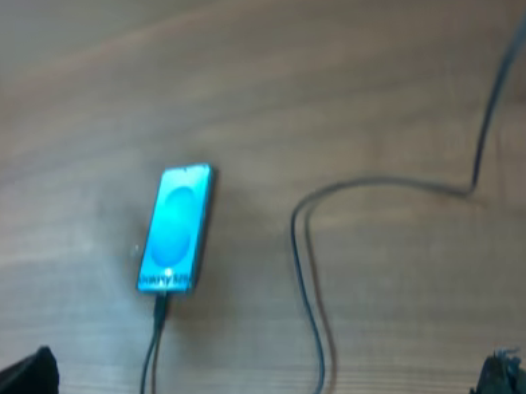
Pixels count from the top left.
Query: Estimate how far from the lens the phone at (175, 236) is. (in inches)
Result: 18.1 inches.
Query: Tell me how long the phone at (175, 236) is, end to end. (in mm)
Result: 145 millimeters.
